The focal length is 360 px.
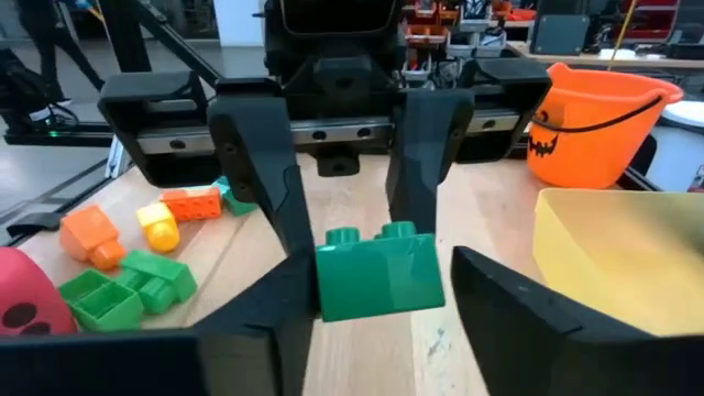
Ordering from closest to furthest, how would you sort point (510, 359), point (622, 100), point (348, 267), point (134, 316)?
point (510, 359) → point (348, 267) → point (134, 316) → point (622, 100)

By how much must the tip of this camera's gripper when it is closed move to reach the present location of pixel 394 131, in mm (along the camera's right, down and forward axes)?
(8, -49, 50)

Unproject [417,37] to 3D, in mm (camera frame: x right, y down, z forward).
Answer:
(358, -910, 1993)

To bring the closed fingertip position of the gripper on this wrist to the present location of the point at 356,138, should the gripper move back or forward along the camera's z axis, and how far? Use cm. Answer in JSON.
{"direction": "forward", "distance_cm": 5.2}

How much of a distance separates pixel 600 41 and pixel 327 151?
7.958ft

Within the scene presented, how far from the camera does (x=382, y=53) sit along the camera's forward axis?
0.156 meters

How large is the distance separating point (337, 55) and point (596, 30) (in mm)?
2417

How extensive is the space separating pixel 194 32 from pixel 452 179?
4847 mm

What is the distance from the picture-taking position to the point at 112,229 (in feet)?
1.110

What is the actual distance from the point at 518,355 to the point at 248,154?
10.7 cm

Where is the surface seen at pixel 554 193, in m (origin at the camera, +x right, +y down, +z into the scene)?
(0.195, -0.006, 0.343)

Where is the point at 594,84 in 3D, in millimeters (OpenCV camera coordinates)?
(327, -157, 478)

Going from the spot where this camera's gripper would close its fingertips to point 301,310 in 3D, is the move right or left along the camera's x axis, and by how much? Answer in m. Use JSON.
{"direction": "left", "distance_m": 0.022}

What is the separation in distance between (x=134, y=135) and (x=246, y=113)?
2.07 inches

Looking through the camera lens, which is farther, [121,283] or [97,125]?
[97,125]

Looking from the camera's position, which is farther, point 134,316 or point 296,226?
point 134,316

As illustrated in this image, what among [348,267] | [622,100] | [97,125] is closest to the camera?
[348,267]

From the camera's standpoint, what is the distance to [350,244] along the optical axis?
0.097 m

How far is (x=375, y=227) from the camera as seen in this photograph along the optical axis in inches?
16.17

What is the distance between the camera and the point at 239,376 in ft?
0.147

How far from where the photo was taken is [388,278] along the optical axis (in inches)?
3.75

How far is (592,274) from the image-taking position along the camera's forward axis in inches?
9.75

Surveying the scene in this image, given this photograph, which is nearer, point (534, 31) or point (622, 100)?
point (622, 100)

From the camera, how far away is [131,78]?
0.140m

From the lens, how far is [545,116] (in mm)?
448

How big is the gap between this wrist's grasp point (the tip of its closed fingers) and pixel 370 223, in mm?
307

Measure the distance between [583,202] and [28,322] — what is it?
18.09 inches
